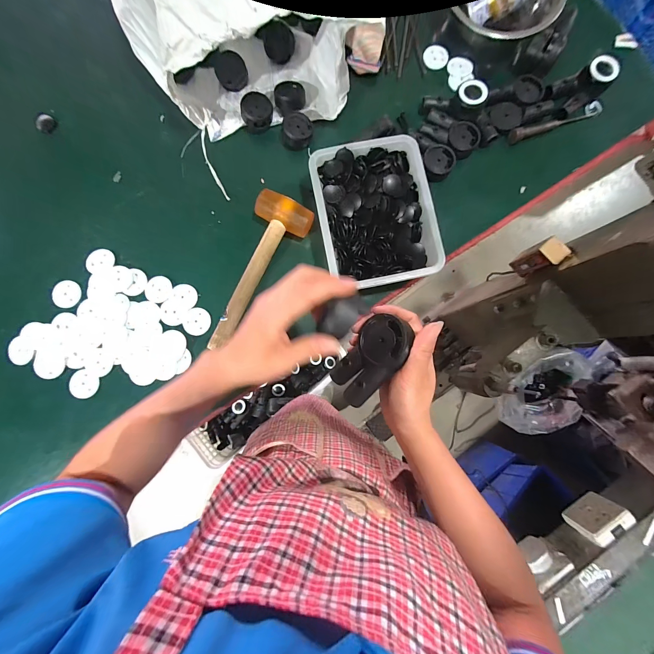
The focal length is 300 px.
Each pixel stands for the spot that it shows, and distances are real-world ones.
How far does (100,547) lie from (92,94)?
0.76 metres

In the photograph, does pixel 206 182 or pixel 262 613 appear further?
pixel 206 182

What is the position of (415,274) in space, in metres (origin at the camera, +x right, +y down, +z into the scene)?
(0.137, -0.081, 0.458)

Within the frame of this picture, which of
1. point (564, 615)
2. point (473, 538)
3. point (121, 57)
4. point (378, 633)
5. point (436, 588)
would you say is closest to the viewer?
point (378, 633)

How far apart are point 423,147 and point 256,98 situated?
0.30m

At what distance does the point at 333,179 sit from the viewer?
478 millimetres

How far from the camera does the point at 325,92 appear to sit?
0.54 meters

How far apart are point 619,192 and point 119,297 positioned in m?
2.05

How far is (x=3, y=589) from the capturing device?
170mm

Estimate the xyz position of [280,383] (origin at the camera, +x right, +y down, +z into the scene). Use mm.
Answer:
(-172, 210, 1093)

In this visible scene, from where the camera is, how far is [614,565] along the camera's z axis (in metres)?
0.54

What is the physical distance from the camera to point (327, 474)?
0.34 meters

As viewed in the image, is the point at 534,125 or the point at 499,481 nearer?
the point at 534,125

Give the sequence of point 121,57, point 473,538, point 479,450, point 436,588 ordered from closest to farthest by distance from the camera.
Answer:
point 436,588 < point 473,538 < point 121,57 < point 479,450

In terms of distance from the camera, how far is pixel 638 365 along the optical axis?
240 mm

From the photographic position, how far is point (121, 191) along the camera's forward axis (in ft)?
1.76

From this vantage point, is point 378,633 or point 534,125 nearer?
point 378,633

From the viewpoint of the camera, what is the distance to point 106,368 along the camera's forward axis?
49.2cm

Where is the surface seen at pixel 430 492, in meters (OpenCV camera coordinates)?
(0.110, 0.175, 0.311)

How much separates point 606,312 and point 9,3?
1337 mm

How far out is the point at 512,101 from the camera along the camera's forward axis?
525 mm

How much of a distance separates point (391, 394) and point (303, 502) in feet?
0.41

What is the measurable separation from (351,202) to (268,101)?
246mm
